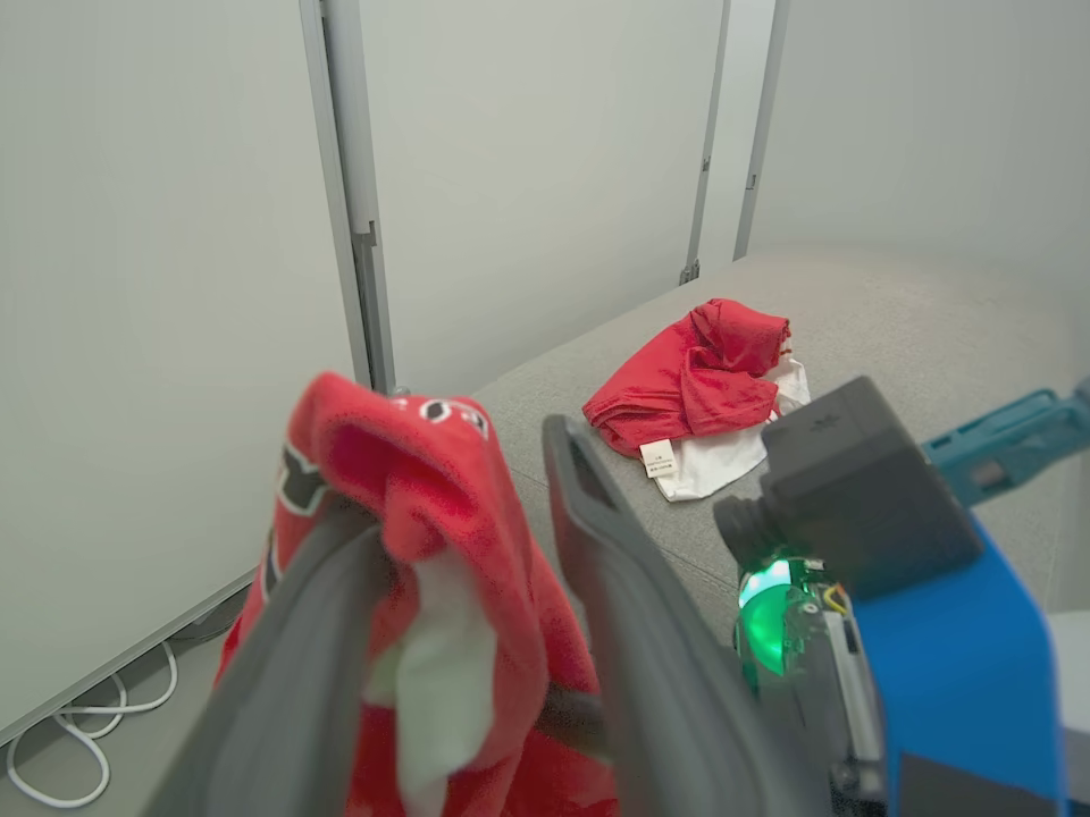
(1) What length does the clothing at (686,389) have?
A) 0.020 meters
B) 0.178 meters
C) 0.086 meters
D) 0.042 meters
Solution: B
